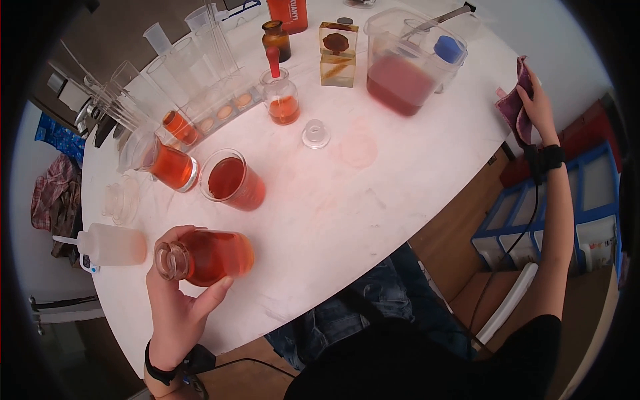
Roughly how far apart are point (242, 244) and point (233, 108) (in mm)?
214

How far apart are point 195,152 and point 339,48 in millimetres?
264

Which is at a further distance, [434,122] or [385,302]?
[385,302]

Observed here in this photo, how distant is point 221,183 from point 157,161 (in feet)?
0.296

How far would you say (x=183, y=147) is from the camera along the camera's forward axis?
0.882 ft

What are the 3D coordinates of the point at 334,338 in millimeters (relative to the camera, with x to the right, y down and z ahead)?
(21, 229, 298)

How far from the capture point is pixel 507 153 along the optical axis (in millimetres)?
1058

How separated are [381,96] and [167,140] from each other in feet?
1.081

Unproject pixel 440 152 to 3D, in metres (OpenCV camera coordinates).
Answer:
(0.171, -0.076, 0.255)

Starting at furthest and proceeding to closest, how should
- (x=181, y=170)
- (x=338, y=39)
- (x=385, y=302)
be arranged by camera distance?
(x=385, y=302)
(x=181, y=170)
(x=338, y=39)

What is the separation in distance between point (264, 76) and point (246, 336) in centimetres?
32.7

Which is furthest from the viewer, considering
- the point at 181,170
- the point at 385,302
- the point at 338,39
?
the point at 385,302

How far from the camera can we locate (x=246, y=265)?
0.203 metres

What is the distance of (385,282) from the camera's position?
38.1 cm

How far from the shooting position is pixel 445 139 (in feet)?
0.852

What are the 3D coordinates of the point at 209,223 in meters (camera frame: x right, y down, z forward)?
(-0.152, 0.024, 0.247)

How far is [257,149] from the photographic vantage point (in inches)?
10.48

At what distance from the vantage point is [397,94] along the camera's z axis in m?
0.231

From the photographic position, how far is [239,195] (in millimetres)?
188

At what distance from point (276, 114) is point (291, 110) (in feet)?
0.074

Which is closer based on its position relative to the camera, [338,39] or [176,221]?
[338,39]

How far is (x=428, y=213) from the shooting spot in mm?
240

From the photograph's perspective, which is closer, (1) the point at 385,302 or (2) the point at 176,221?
(2) the point at 176,221
